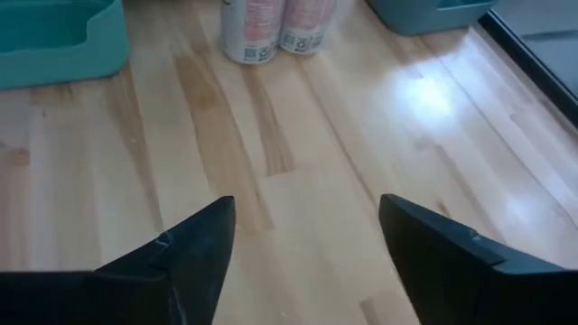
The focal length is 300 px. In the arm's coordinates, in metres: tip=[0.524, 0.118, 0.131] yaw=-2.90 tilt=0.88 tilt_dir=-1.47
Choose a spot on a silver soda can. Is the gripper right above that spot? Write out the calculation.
Silver soda can: pixel (251, 17)
Where the gripper would land: (271, 274)
Gap right in the picture ≈ -0.033 m
Gap up in the picture ≈ 0.225 m
Picture right, in the arm's axes = (cos(yaw), sin(yaw)) = (cos(-2.90), sin(-2.90)) = (-0.971, -0.239)
Picture up, in the arm's axes = (-sin(yaw), cos(yaw)) = (0.239, -0.971)
Move = gap right × picture right + gap up × picture up = -0.033 × (-0.971, -0.239) + 0.225 × (0.239, -0.971) = (0.086, -0.211) m
Goal = tip + move = (0.524, 0.118) + (0.086, -0.211) = (0.610, -0.093) m
Length of the move = √(0.086² + (-0.211)²) = 0.228 m
Lined up (within 0.02 m)? 0.228 ≥ 0.02, so no
